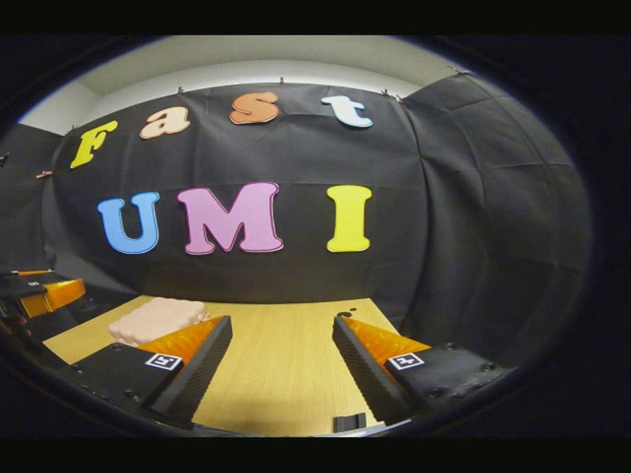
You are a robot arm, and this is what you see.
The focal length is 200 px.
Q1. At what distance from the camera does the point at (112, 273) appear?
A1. 53.5 cm.

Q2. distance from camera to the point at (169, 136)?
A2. 51.2 cm.

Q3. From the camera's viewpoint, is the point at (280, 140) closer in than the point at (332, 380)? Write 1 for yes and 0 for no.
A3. 0

